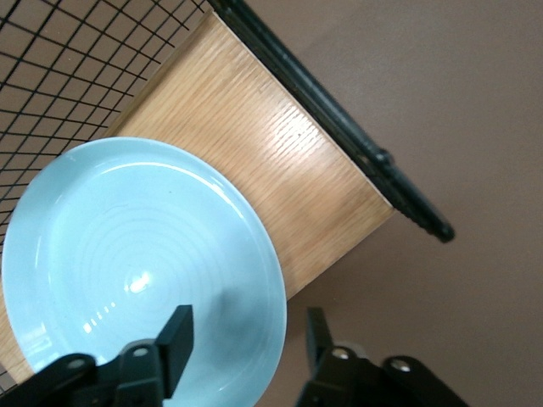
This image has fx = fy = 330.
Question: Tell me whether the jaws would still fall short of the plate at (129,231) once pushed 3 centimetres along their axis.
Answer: Yes

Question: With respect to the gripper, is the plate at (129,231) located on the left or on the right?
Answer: Confirmed: left.

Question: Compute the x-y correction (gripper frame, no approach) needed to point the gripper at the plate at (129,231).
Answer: Move 7.8 centimetres left and 3.9 centimetres up.

